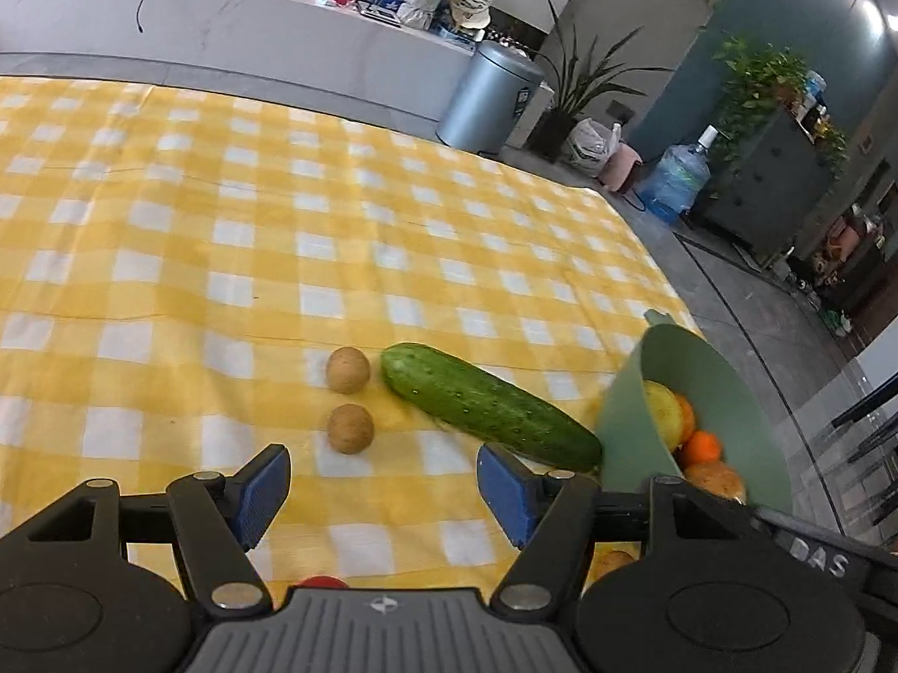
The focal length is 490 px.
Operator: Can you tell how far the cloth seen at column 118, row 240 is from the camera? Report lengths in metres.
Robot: 0.285 m
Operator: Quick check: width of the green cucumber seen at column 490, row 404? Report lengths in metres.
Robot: 0.038 m
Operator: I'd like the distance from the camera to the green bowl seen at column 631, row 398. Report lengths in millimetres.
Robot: 277 mm
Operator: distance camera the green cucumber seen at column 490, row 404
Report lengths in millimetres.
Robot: 279 mm
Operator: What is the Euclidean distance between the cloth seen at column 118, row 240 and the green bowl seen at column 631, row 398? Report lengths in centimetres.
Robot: 34.4 cm
